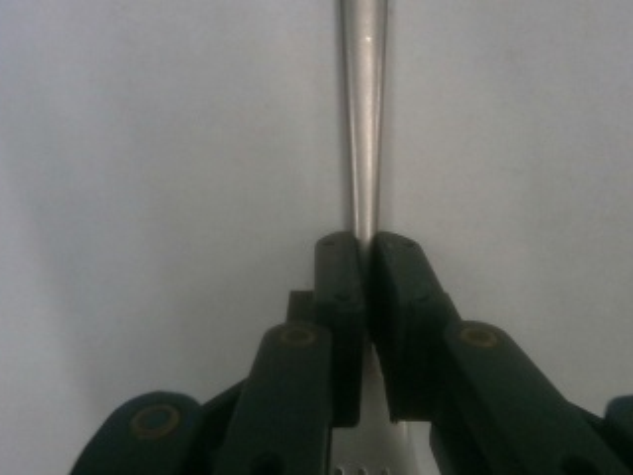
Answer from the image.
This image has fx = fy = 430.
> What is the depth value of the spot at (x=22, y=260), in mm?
115 mm
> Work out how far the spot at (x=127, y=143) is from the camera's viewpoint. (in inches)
4.4 in
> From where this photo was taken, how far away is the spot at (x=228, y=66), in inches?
4.3 in
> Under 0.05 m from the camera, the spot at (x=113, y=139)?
no
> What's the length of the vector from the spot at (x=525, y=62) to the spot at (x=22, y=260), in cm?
13.9 cm
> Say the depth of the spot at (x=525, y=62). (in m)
0.104 m
